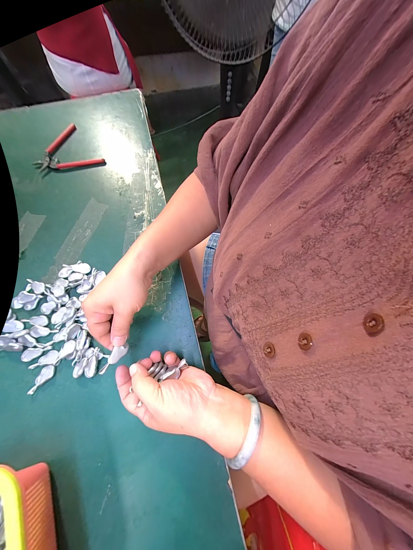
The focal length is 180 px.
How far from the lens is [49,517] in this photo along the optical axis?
0.672 feet

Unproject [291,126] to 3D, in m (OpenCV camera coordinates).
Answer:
(0.068, -0.118, 0.146)

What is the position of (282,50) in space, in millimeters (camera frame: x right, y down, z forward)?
(62, -183, 149)

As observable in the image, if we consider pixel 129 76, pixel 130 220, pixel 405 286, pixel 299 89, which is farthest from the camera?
pixel 129 76

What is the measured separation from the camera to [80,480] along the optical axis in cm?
23.0

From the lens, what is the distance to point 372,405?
0.112 meters

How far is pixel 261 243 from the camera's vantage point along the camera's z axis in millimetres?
165

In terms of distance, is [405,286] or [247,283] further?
[247,283]

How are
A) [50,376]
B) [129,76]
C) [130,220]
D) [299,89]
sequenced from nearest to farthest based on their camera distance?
1. [299,89]
2. [50,376]
3. [130,220]
4. [129,76]

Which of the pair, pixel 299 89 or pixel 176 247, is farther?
pixel 176 247

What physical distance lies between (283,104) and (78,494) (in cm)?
46.6

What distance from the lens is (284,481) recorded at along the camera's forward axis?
176 millimetres

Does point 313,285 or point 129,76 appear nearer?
point 313,285

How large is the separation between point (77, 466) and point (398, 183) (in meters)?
0.426

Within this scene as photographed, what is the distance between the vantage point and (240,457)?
6.97 inches

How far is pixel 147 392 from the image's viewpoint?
7.51 inches

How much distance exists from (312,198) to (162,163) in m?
1.591

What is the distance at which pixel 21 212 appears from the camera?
0.363 meters

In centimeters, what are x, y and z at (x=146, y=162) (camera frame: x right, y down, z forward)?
(-13.3, -24.9, 40.7)

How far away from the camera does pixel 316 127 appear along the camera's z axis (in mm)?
133

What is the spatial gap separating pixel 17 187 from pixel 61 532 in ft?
1.850

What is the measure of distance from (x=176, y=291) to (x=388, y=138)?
279mm

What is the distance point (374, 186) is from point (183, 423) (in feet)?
0.817
